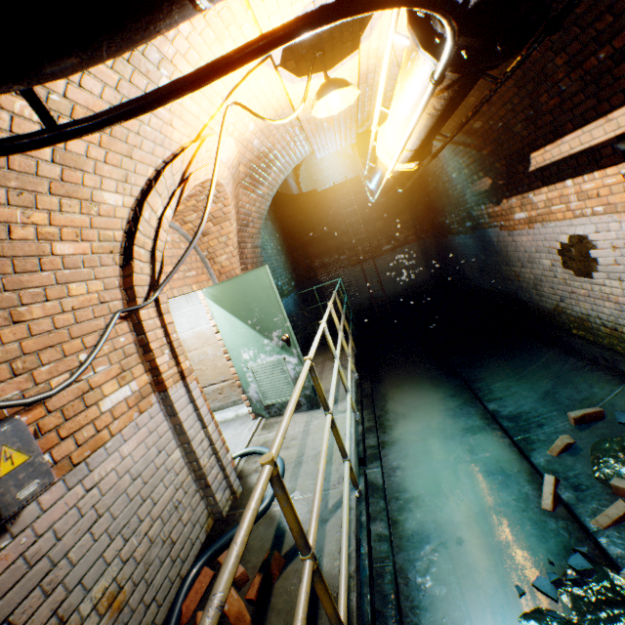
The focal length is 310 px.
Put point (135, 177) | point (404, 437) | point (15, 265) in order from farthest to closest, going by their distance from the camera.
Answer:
point (404, 437)
point (135, 177)
point (15, 265)

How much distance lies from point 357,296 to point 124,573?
964cm

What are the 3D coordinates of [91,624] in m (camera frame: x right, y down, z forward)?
(-1.24, 1.76, 1.76)

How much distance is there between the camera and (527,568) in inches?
102

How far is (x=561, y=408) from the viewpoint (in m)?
3.89

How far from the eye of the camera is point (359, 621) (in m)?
1.83

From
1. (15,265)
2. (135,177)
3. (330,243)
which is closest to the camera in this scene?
(15,265)

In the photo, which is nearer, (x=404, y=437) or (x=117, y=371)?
(x=117, y=371)

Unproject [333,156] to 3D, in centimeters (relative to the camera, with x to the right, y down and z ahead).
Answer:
(155, -1149, 2305)

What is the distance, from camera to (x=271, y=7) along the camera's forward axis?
223 cm

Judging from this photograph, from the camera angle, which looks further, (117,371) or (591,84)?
(591,84)

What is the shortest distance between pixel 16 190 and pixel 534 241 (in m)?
5.75

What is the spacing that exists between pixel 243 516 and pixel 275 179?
557 centimetres

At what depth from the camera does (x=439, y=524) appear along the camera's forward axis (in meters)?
3.21

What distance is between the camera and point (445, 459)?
158 inches

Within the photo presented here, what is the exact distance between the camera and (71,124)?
2.92 feet

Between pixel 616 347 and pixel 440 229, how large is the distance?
6169 millimetres

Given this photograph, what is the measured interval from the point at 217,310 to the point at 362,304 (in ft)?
23.8

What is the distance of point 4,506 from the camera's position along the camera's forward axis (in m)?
1.41

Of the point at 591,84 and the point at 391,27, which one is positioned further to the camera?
the point at 591,84

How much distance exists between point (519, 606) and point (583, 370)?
2.97 m

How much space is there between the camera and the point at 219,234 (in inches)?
178

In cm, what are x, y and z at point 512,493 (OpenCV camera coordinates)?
(208, 189, 326)
